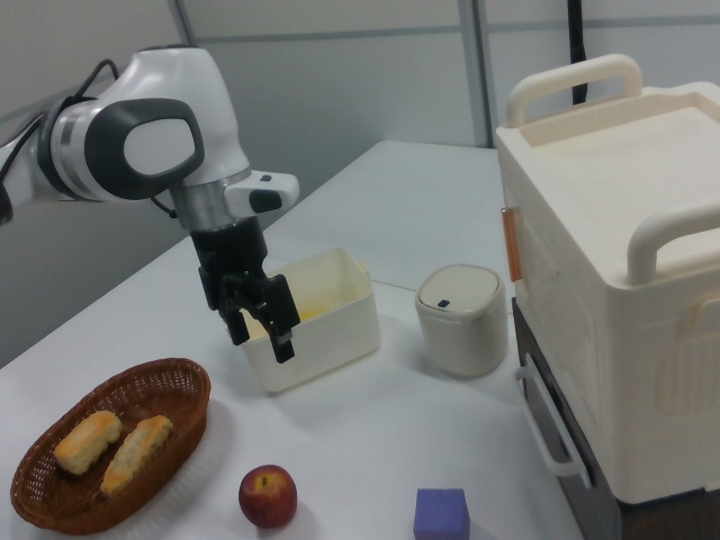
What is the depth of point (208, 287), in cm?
81.0
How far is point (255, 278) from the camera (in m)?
0.738
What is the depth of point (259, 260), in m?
0.738
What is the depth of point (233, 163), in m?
0.695
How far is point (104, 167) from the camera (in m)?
0.597
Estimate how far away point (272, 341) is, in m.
0.750
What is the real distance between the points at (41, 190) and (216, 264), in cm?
18.4
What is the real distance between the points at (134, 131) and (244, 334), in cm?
31.4
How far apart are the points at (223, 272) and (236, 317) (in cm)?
11.2
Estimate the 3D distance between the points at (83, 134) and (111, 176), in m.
0.042
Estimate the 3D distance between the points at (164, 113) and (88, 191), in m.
0.103
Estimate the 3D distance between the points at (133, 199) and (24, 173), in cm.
12.0
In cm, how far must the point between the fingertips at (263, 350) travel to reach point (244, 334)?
4.5
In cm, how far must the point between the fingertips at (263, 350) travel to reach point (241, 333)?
4.5
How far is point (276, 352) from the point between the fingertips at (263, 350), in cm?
5.1
